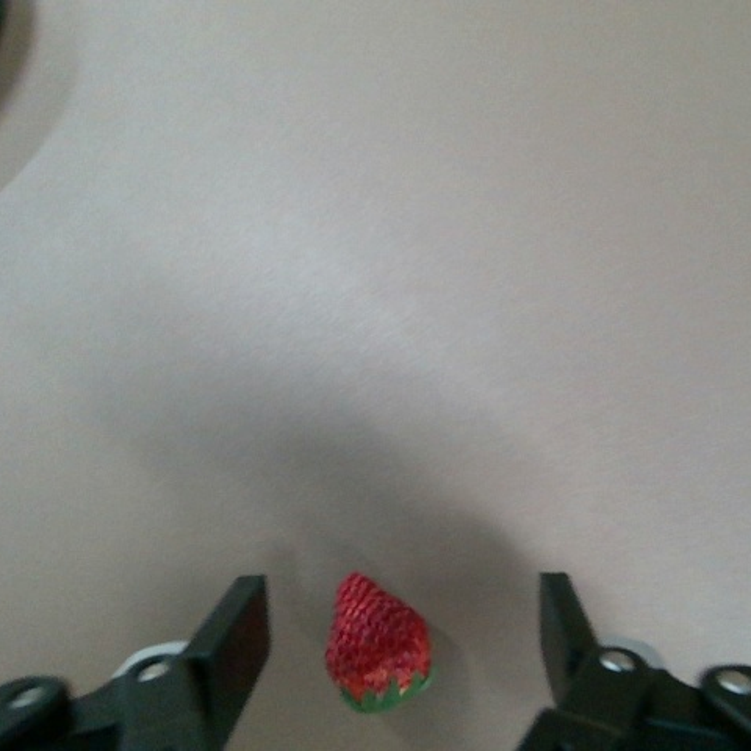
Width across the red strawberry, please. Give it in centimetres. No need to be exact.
3 centimeters.
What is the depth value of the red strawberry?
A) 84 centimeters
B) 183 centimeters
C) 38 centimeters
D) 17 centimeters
D) 17 centimeters
